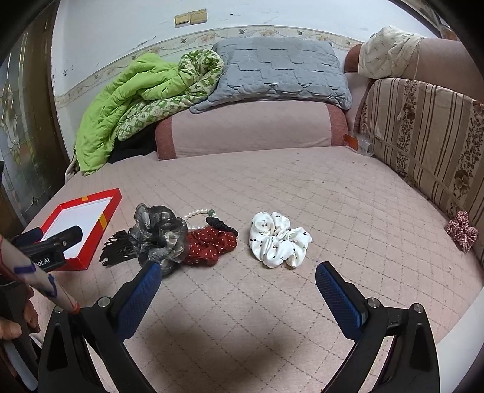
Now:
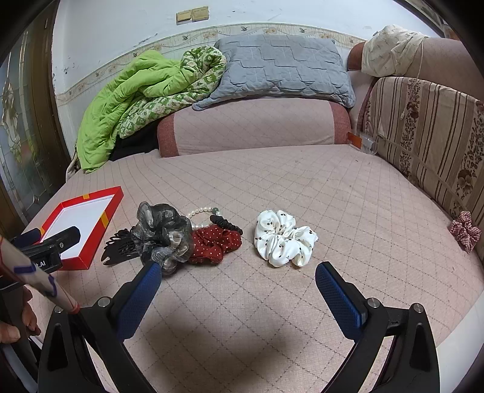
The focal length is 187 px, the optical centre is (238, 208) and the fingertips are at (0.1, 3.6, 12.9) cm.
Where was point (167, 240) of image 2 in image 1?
[163, 241]
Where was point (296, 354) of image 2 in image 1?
[290, 354]
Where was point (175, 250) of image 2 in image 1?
[171, 250]
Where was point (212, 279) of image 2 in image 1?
[207, 280]
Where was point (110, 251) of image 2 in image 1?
[108, 252]
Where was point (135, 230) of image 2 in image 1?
[132, 231]
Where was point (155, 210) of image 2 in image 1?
[152, 212]
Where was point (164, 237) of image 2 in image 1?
[160, 238]
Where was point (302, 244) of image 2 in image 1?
[296, 245]
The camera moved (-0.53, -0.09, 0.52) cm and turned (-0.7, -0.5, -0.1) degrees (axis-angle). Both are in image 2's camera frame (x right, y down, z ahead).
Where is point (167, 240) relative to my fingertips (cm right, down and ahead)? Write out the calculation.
Same point in image 1: (163, 241)
Lens distortion: small
Without the rotation = (163, 241) rotated by (0.7, 0.5, 0.1) degrees = (165, 238)
Shift in x = 165 - 167 = -2 px, too small to triangulate
Depth ≈ 21.1 cm
Right of the camera ≈ -8.7 cm
Down from the camera ≈ 3.9 cm
Offset = (right, down, depth) - fingertips = (-8.7, 3.9, 21.1) - (0.1, 3.6, 12.9) = (-8.8, 0.3, 8.2) cm
Between the fingers? no
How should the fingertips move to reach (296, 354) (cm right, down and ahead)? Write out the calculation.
Same point in image 1: (290, 354)
Lens distortion: too large to triangulate
Depth ≈ 14.4 cm
Right of the camera ≈ 6.1 cm
Down from the camera ≈ 15.4 cm
Offset = (right, down, depth) - fingertips = (6.1, 15.4, 14.4) - (0.1, 3.6, 12.9) = (6.0, 11.8, 1.5) cm
Between the fingers? no
